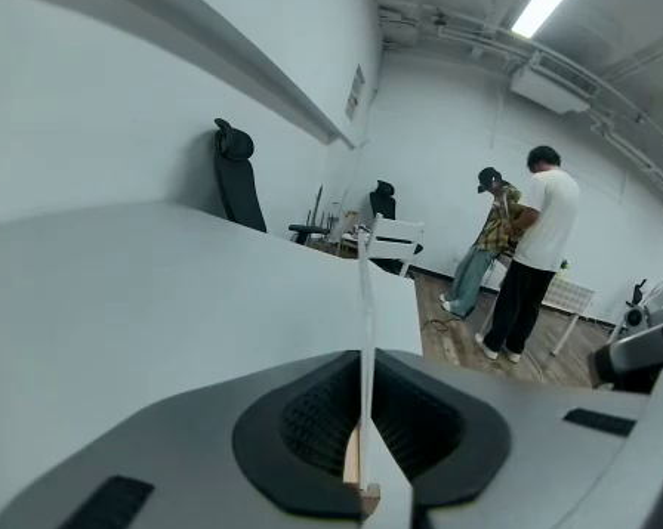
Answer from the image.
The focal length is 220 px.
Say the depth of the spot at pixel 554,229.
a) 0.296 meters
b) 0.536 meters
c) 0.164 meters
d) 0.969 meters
d
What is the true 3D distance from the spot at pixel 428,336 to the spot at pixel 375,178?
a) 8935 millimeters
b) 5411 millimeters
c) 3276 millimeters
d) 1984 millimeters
d
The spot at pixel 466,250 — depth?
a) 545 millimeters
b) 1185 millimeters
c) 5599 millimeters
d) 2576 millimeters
d
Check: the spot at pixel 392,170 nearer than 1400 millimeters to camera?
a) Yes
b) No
b
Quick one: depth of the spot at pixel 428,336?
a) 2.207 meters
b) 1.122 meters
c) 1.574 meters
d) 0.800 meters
c
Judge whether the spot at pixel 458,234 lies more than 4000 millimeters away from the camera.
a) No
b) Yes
a
